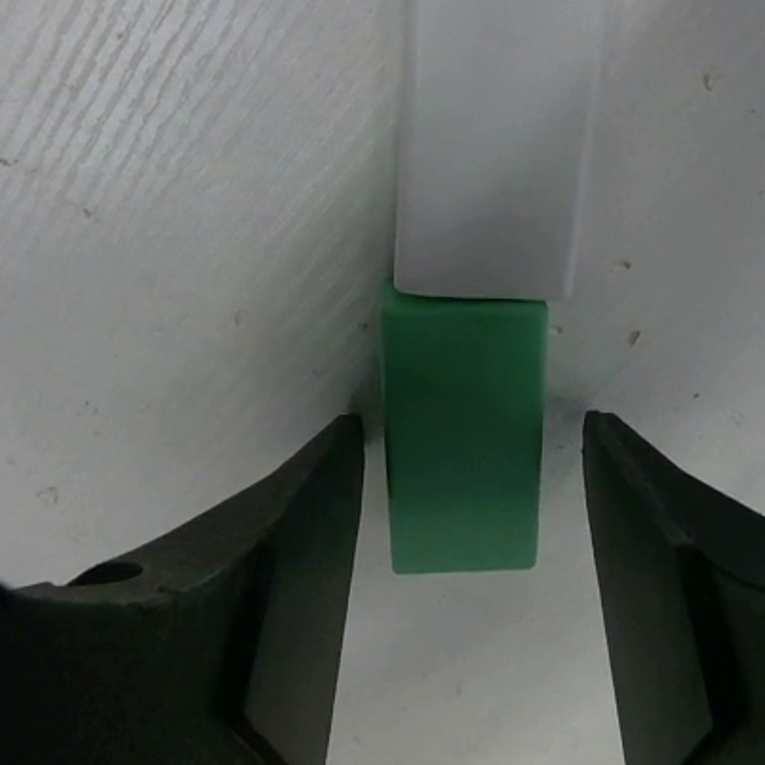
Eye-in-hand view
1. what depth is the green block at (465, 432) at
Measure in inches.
5.5
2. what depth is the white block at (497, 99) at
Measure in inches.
4.9
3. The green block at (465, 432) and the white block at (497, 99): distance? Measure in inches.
2.3
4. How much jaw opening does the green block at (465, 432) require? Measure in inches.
1.1
